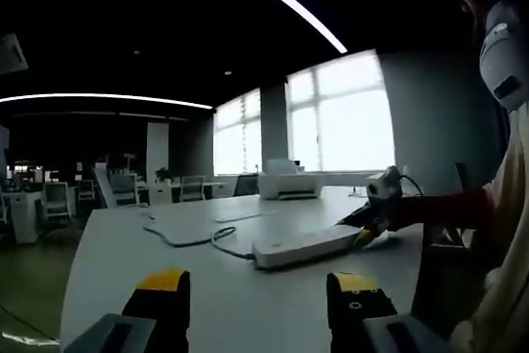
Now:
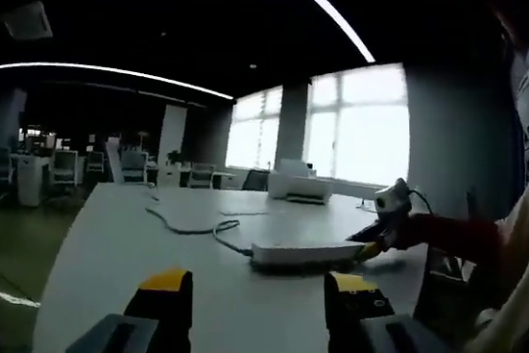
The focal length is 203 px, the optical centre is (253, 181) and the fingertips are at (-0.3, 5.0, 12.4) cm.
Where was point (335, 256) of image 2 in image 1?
[333, 248]
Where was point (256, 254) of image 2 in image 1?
[257, 256]
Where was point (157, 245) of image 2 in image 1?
[159, 261]
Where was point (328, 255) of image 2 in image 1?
[326, 248]
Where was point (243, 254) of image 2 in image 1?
[244, 258]
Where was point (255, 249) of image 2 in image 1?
[256, 252]
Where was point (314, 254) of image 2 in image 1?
[312, 249]
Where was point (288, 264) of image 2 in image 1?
[288, 262]
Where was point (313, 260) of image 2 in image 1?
[312, 254]
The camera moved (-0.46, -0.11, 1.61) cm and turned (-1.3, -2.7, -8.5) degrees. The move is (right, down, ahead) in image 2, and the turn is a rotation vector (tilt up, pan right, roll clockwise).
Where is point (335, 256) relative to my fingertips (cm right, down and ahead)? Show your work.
Match in image 1: (333, 248)
Lens distortion: too large to triangulate
Depth ≈ 31.9 cm
Right of the camera ≈ 14.4 cm
Down from the camera ≈ 13.1 cm
Offset = (right, down, depth) - fingertips = (14.4, 13.1, 31.9) - (-0.3, 5.0, 12.4) = (14.7, 8.1, 19.5) cm
If I closed now, would that point be between the fingertips? no
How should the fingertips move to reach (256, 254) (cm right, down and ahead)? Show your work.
Match in image 1: (257, 256)
Lens distortion: small
Without the rotation = (257, 256) rotated by (1.3, 2.7, 8.5) degrees = (256, 251)
Parallax in y = 251 - 254 = -3 px, too small to triangulate
Depth ≈ 30.6 cm
Right of the camera ≈ 0.5 cm
Down from the camera ≈ 11.5 cm
Offset = (right, down, depth) - fingertips = (0.5, 11.5, 30.6) - (-0.3, 5.0, 12.4) = (0.8, 6.5, 18.2) cm
If I closed now, would that point be between the fingertips? no
